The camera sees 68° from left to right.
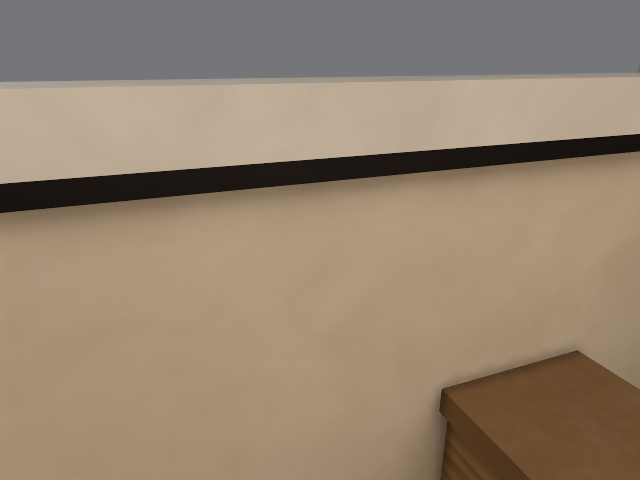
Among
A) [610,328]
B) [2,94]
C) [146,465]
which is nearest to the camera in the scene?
[2,94]

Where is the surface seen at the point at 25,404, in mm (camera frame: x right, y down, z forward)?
(-505, 282, 818)

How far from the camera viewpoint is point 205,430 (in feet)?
3.198

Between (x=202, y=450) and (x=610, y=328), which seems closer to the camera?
(x=202, y=450)

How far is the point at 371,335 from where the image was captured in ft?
3.461

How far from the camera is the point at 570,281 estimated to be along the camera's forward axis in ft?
4.089

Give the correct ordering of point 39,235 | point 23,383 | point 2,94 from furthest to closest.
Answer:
1. point 23,383
2. point 39,235
3. point 2,94

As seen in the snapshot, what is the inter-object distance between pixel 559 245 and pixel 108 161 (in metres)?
1.037

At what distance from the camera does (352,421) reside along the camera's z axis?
3.678 ft

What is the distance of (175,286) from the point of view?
0.848 m

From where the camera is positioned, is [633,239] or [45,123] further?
[633,239]

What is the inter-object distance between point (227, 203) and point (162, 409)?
425 mm

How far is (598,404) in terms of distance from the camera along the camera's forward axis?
3.756 ft

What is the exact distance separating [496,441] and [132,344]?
2.564ft

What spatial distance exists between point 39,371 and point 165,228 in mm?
323

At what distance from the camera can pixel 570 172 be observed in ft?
3.659

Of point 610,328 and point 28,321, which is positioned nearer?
point 28,321

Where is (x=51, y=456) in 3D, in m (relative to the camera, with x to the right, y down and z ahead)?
(-0.488, 0.394, 0.868)

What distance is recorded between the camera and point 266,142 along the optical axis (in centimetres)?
75.1

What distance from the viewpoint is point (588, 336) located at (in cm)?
135.6

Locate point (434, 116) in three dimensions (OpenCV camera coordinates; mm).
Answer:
(204, -220, 848)

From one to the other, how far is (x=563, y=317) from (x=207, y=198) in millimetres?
1009

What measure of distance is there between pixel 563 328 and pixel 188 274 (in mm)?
1021
